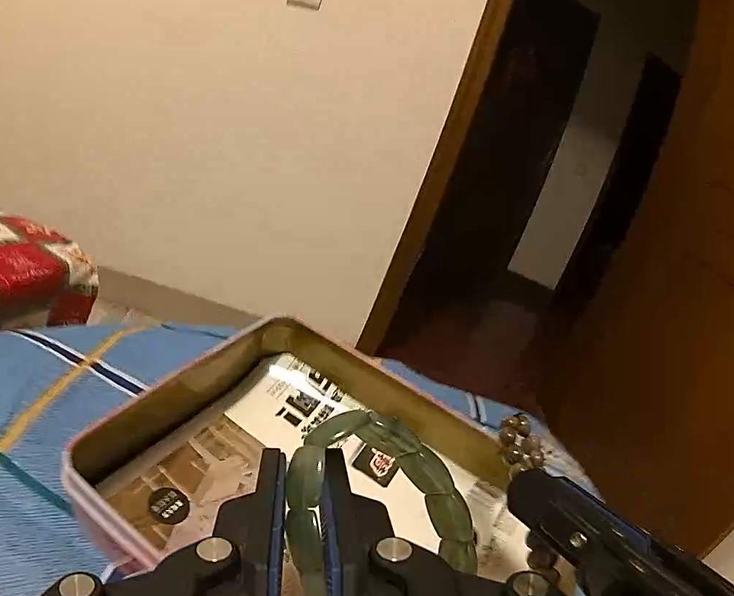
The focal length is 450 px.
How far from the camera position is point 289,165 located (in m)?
1.133

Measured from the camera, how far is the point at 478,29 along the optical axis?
3.232 feet

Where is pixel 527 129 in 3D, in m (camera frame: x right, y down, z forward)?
(1.035, -1.069, 2.566)

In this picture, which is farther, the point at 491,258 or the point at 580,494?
the point at 491,258

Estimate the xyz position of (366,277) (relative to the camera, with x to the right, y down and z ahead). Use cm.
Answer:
(-0.1, -5.8, 128.3)

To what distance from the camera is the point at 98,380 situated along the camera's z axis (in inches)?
7.90

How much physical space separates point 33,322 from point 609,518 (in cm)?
43.0

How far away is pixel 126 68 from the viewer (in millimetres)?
974

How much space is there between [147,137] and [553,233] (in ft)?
8.574

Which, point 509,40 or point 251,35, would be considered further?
point 509,40

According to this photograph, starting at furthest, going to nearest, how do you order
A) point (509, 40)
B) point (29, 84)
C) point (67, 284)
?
point (509, 40)
point (29, 84)
point (67, 284)

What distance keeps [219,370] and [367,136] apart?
101.1cm

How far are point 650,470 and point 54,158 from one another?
193.5 centimetres

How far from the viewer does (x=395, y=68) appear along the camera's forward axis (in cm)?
103.4

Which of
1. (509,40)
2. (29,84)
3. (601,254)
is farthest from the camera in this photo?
(601,254)

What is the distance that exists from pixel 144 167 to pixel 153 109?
17.1 cm

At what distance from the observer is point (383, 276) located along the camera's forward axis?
4.207 feet

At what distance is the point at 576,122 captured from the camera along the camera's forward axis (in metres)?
2.540

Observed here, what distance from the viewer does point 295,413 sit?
0.235 metres

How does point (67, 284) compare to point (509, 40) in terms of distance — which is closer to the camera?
point (67, 284)

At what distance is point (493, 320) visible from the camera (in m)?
2.413

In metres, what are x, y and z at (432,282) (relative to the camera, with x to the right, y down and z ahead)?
(0.377, -0.093, 2.530)

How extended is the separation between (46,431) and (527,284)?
3165 mm
